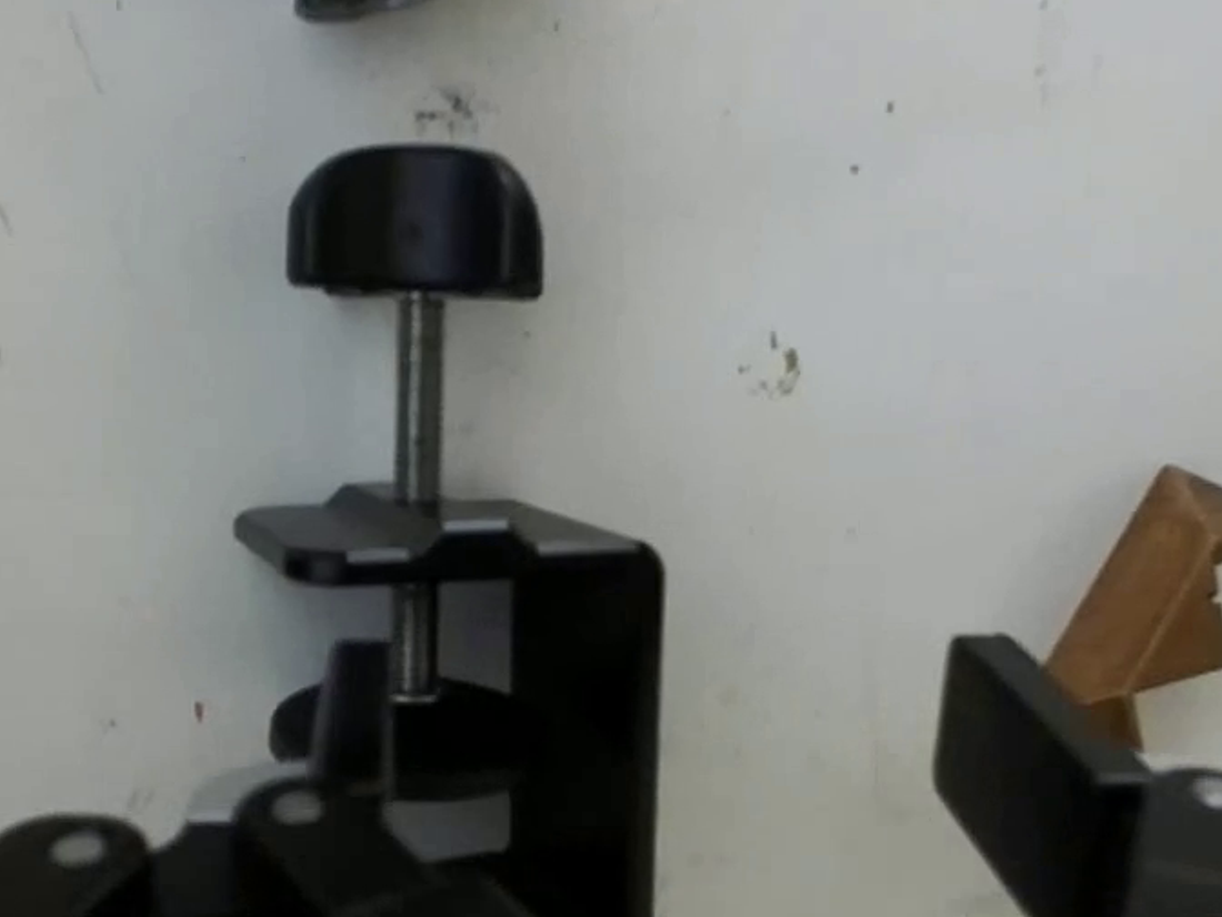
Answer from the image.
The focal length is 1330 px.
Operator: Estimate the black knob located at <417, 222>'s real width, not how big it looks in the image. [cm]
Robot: About 2.0 cm, judging by the image.
